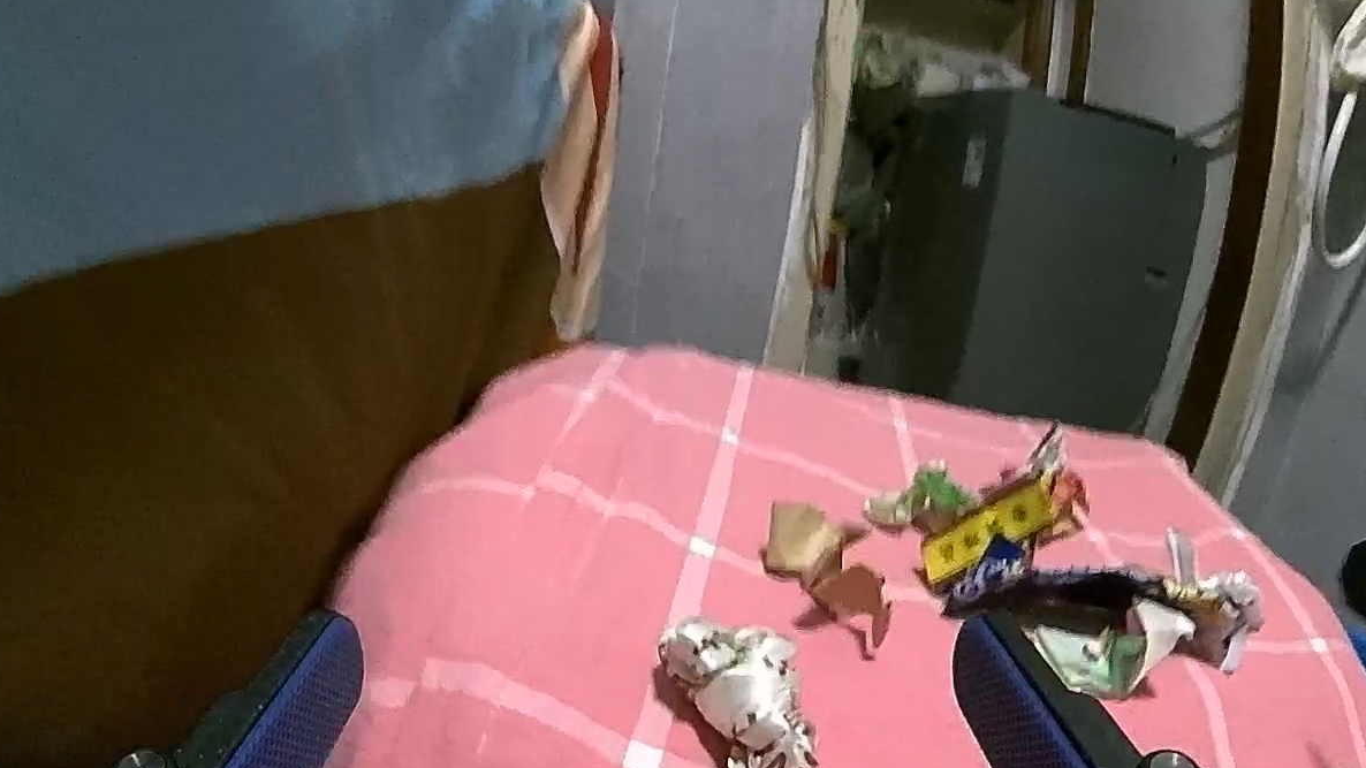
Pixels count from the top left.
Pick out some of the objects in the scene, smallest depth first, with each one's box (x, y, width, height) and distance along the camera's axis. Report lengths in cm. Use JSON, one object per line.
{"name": "brown paper scrap", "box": [762, 502, 129, 153], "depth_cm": 25.4}
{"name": "gray refrigerator", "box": [863, 91, 342, 342], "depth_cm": 105.8}

